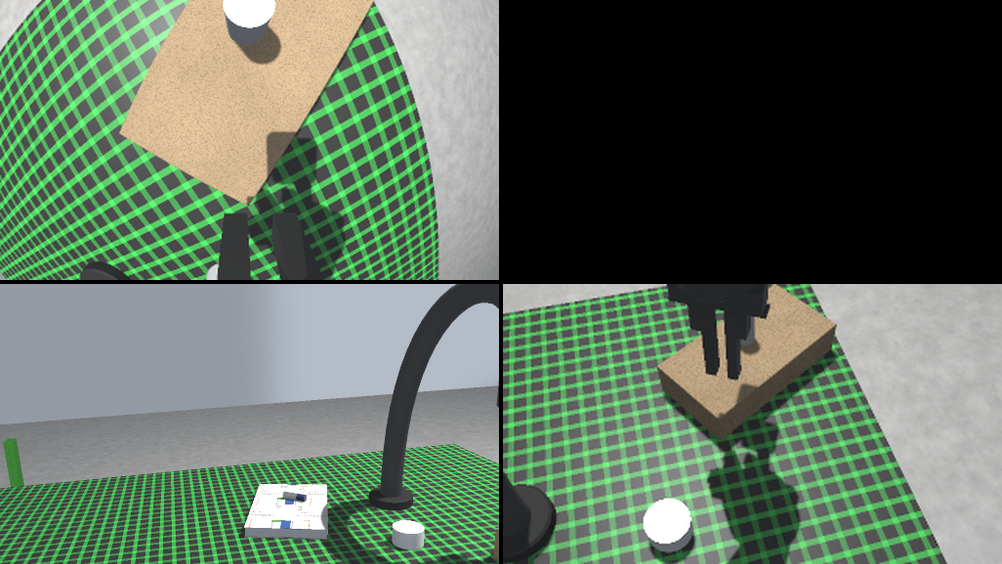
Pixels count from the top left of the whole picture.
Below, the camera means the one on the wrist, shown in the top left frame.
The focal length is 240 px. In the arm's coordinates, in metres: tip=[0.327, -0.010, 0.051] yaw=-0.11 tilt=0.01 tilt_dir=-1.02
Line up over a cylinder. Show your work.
Cylinder: pixel (248, 12)
Going straight down, the gripper lands at: (252, 181)
Error right in the image ~ -0.008 m
Error up in the image ~ 0.111 m
Image right, in the arm's axes = (cos(yaw), sin(yaw)) = (cos(-0.11), sin(-0.11)) = (0.994, -0.110)
Image up, in the arm's axes = (-sin(yaw), cos(yaw)) = (0.110, 0.994)
Move = error right * image right + error up * image up = -0.008 * (0.994, -0.110) + 0.111 * (0.110, 0.994) = (0.004, 0.111) m
Target = tip + move = (0.327, -0.010) + (0.004, 0.111) = (0.331, 0.101) m
Distance to move = sqrt(0.004**2 + 0.111**2) = 0.111 m
Lined up already (within 0.02 m)? 0.111 >= 0.02, so no
